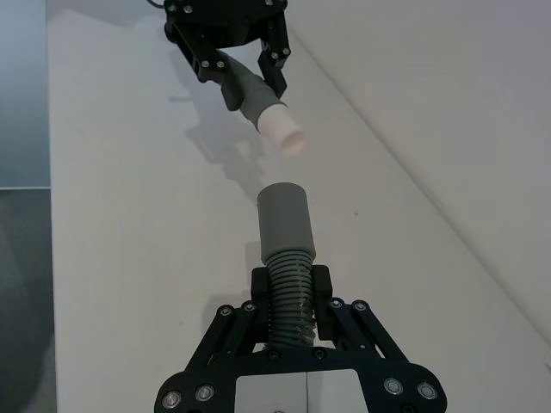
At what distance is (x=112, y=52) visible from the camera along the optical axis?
49.6cm

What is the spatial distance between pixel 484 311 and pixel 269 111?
0.328m

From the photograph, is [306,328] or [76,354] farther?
[76,354]

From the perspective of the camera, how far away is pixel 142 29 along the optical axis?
54.4 cm

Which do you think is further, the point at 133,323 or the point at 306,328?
the point at 133,323

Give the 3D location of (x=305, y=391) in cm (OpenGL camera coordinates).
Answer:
(1.0, -5.6, -10.2)

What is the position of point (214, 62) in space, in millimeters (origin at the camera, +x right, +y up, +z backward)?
(-40, 98, -229)

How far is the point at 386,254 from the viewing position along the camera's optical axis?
0.385 meters

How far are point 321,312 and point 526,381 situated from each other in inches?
12.42

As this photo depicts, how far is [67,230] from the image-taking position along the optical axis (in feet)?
1.033

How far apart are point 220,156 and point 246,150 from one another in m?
0.035

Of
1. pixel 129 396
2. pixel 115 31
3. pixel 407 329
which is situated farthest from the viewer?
pixel 115 31

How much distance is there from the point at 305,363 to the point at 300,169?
342 millimetres

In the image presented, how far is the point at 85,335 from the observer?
262mm

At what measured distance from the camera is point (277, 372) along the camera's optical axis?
0.359 ft

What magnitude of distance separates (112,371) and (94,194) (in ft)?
0.577

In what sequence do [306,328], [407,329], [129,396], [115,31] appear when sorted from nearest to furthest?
[306,328]
[129,396]
[407,329]
[115,31]

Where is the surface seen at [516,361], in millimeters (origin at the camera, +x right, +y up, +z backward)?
(246, -158, -341)

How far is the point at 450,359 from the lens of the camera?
0.328 meters

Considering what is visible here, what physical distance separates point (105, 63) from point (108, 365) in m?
0.412

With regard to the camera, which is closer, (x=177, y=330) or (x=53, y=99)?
(x=177, y=330)

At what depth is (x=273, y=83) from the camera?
0.247m

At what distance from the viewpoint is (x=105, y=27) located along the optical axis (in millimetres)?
532
